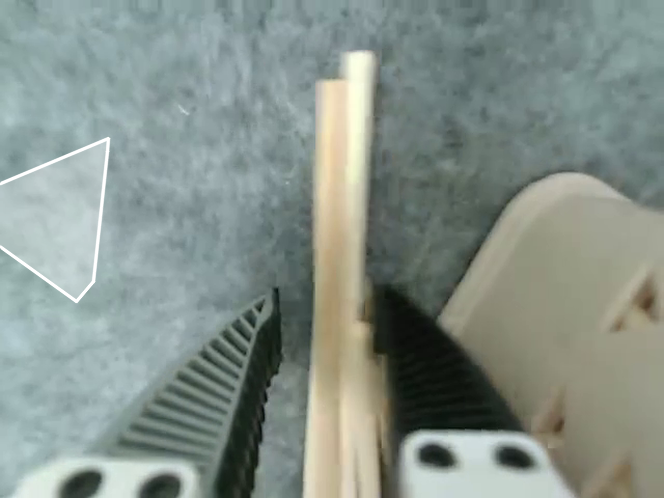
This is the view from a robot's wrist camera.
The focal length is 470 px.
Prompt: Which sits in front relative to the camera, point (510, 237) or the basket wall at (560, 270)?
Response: the basket wall at (560, 270)

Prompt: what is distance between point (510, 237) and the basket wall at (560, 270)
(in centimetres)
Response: about 2.3cm

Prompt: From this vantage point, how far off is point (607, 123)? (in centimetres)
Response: about 12.3cm

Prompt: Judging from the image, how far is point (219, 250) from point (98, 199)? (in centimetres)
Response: about 3.1cm

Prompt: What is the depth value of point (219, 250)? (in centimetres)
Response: about 12.1cm

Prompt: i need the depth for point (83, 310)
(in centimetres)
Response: about 12.2cm

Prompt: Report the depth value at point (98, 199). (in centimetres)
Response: about 11.5cm

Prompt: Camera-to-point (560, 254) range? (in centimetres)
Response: about 10.5cm

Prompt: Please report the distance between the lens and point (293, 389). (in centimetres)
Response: about 13.2cm

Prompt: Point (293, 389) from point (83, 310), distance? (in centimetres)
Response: about 5.9cm

